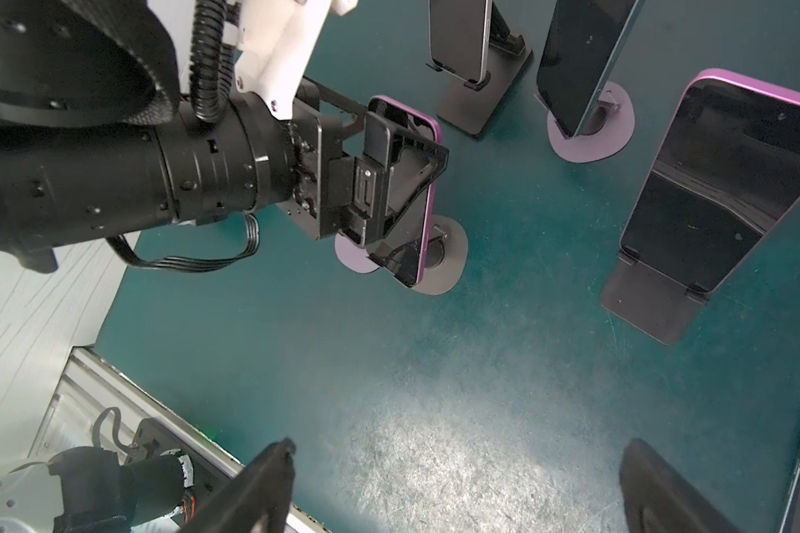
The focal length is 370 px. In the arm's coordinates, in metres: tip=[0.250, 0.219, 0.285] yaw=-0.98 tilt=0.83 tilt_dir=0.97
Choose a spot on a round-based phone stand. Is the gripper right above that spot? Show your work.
Round-based phone stand: at (449, 257)
Where the gripper would land: (564, 393)
Offset right in the image ≈ -0.108 m
Offset up in the image ≈ 0.128 m
Image right, in the arm's axes = (cos(yaw), sin(yaw)) = (cos(-0.98), sin(-0.98)) = (0.557, -0.830)
Image up, in the arm's axes = (-sin(yaw), cos(yaw)) = (0.830, 0.557)
Move = offset right × image right + offset up × image up = -0.108 × (0.557, -0.830) + 0.128 × (0.830, 0.557) = (0.046, 0.161) m
Target = tip + move = (0.250, 0.219) + (0.046, 0.161) = (0.296, 0.380) m
Distance to move = √(0.046² + 0.161²) = 0.167 m
Lined up (within 0.02 m)? 0.167 ≥ 0.02, so no
